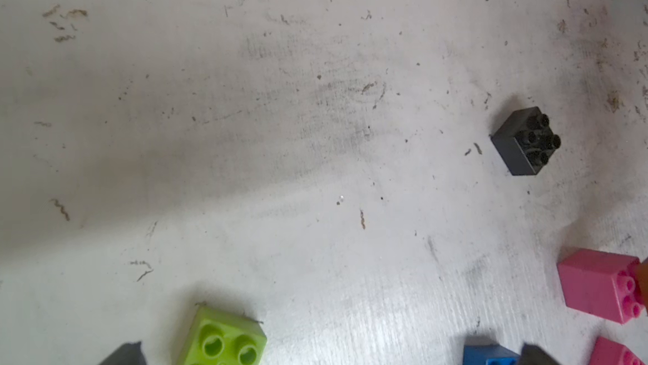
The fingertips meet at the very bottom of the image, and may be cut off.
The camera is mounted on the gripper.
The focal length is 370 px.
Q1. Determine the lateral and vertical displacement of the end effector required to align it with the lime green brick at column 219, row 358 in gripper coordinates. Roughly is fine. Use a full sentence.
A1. It's 0.05 metres left and 0.06 metres down in the gripper's frame.

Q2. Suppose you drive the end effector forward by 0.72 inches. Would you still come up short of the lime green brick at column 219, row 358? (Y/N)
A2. Y.

